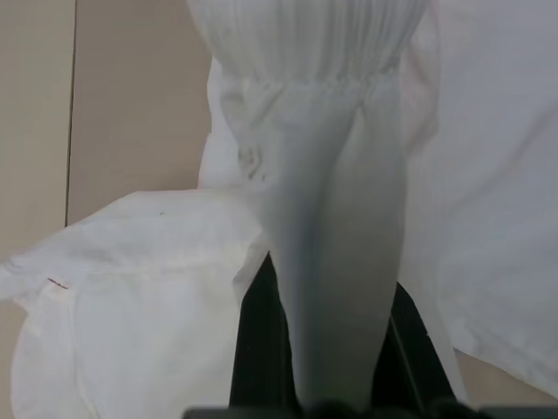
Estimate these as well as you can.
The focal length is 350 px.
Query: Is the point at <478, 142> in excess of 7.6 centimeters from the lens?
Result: Yep.
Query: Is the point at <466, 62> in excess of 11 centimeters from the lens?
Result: Yep.
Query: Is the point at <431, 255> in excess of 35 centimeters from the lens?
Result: Nope.
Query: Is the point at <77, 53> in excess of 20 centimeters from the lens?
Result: Yep.
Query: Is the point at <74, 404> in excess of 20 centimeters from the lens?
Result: Nope.
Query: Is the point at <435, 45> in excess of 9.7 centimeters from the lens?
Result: Yep.
